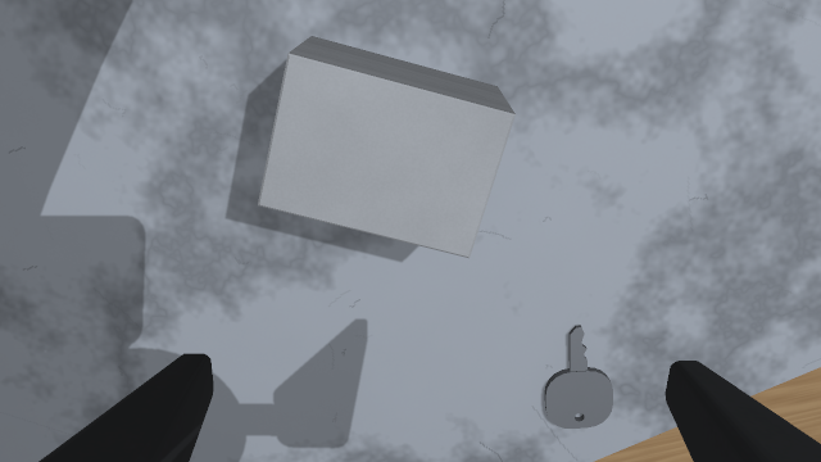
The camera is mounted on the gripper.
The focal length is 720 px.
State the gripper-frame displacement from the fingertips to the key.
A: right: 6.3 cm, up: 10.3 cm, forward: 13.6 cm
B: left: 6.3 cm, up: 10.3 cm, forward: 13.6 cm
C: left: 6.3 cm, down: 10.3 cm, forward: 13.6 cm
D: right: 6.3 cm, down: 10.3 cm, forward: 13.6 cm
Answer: D
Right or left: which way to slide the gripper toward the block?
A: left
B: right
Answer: A
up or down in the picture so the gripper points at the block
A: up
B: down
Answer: A
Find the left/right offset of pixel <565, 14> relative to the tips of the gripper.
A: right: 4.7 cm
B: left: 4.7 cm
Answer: A
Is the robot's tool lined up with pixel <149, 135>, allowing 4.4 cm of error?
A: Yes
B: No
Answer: B
